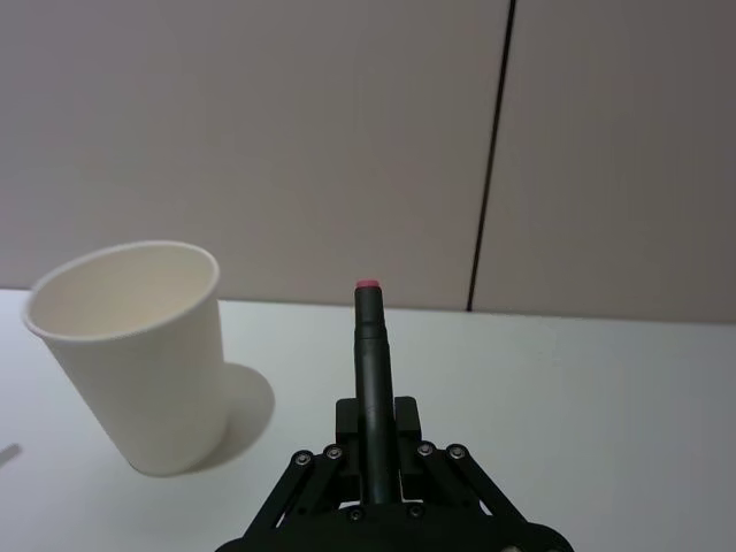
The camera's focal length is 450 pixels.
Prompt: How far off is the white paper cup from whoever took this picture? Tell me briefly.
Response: The camera is 26.7 centimeters from the white paper cup.

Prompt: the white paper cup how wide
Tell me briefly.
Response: Close to 8.1 centimeters.

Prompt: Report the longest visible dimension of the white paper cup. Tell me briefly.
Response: Probably 12.9 centimeters.

